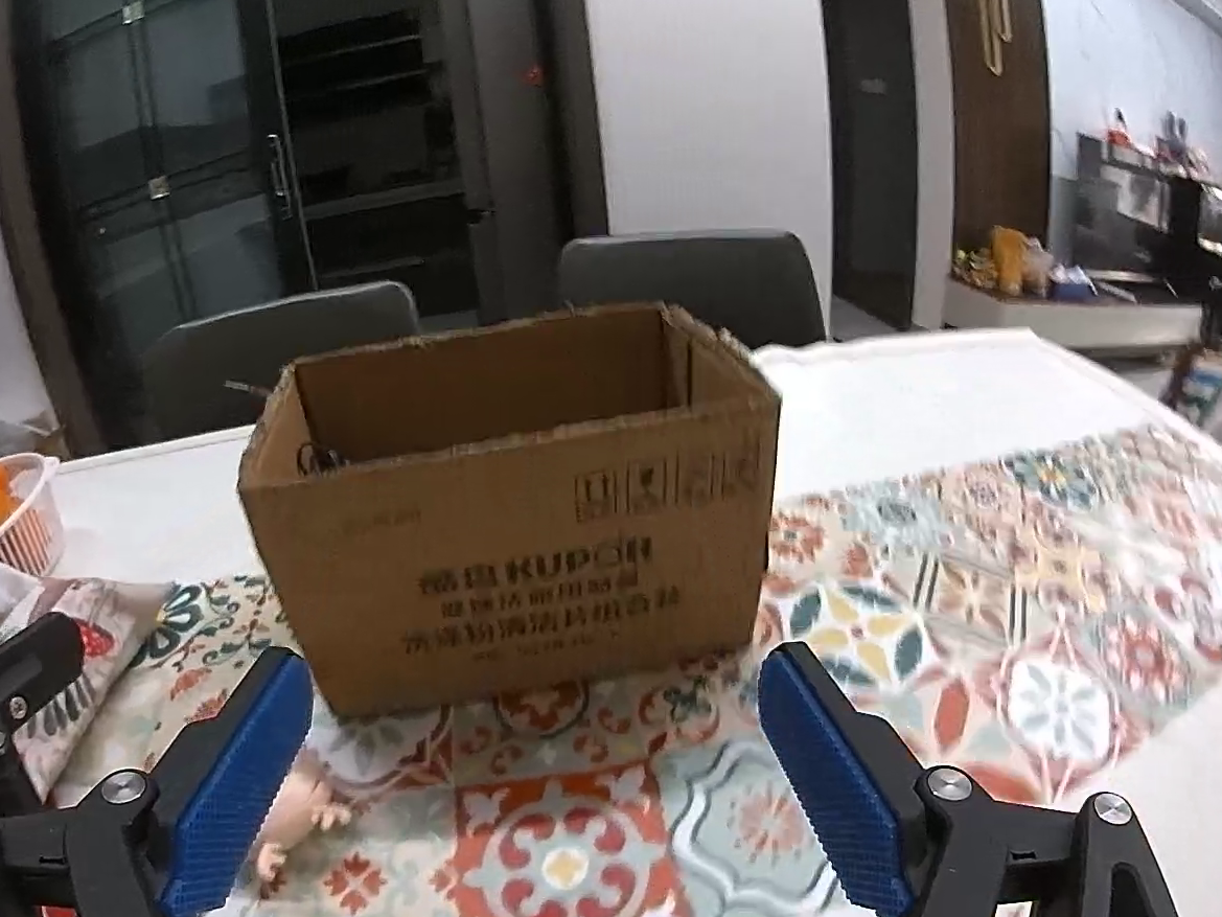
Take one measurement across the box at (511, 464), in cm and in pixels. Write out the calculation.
Real size ≈ 20.2 cm
Opposite edges: (489, 329), (549, 684)
Size in pixels = √((549 − 489)² + (684 − 329)²) = 360 px
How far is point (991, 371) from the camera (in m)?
0.602
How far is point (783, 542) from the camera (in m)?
0.408
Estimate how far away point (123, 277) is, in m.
1.421
